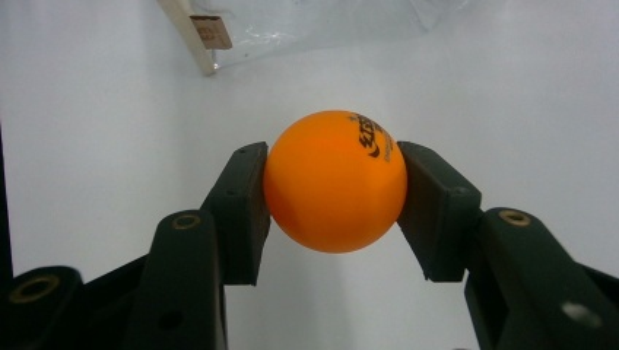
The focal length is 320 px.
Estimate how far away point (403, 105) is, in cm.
22.4
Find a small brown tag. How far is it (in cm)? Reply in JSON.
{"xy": [209, 25], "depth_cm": 18.3}
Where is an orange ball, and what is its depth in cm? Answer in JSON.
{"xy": [333, 184], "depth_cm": 8.4}
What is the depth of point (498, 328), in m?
0.06
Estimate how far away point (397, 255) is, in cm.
21.2
